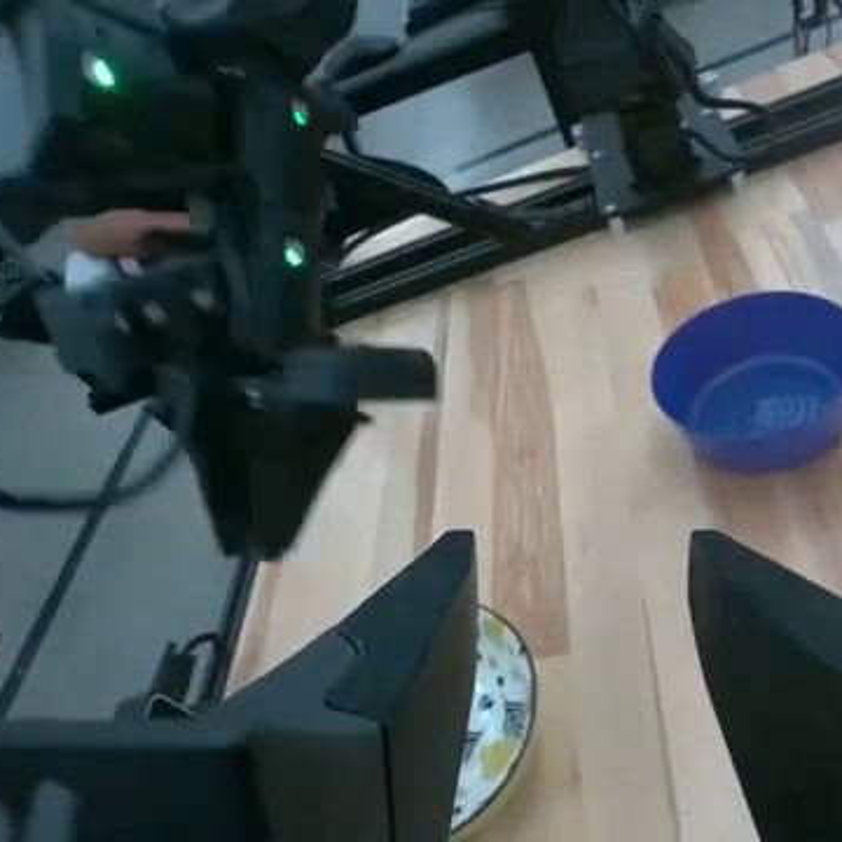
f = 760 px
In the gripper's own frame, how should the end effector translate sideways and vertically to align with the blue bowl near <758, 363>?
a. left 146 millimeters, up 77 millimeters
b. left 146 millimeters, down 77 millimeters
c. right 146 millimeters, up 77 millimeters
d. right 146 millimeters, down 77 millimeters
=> d. right 146 millimeters, down 77 millimeters
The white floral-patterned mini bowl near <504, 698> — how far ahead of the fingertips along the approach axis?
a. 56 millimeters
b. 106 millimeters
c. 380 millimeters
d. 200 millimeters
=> d. 200 millimeters
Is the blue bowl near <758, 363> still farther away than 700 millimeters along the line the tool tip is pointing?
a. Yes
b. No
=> b. No
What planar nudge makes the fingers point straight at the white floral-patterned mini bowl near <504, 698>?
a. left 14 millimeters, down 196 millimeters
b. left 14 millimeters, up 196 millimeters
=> a. left 14 millimeters, down 196 millimeters
